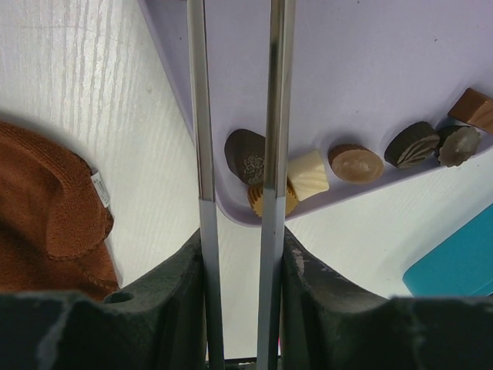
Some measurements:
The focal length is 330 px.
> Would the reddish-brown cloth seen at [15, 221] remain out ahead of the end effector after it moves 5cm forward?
No.
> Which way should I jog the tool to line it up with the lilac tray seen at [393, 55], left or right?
Right.
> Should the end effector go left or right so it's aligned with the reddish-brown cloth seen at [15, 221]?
Left.
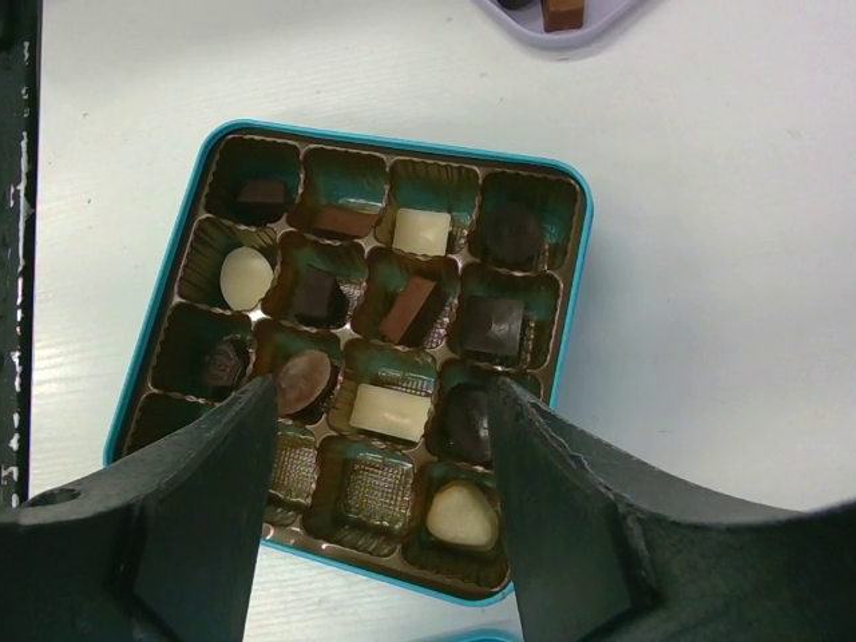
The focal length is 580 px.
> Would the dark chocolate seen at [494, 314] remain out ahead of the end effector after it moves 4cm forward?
Yes.
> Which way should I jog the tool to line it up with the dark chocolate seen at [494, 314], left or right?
Right.
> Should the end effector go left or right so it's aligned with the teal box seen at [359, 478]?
Left.
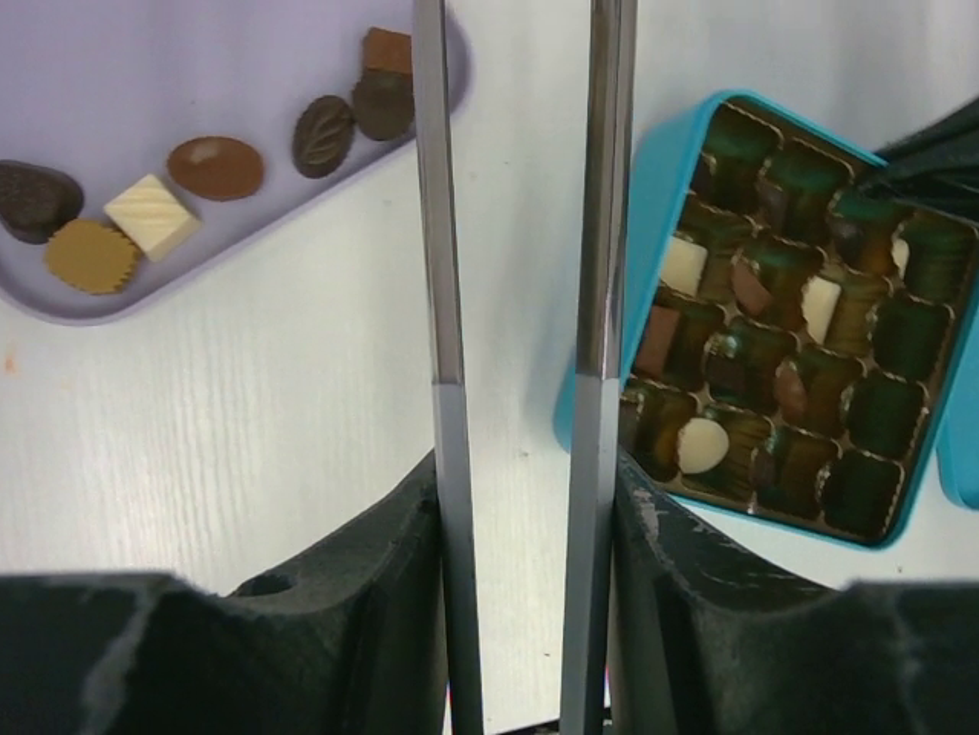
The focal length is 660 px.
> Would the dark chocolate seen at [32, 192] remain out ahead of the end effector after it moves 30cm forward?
No.
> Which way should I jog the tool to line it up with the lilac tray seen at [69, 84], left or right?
Left.
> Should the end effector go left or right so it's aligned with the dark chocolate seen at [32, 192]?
Left.
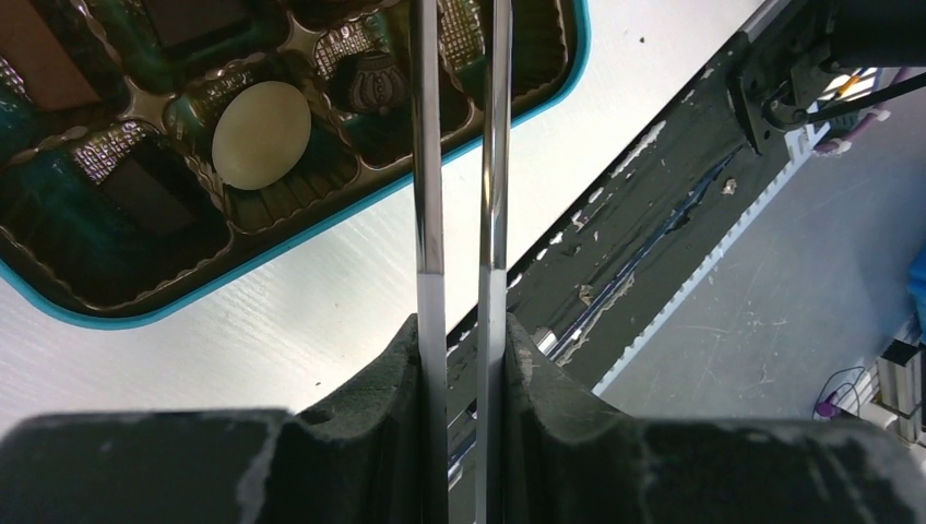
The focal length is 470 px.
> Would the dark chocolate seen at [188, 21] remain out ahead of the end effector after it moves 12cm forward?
No.
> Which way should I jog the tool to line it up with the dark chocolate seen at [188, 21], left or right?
Left.
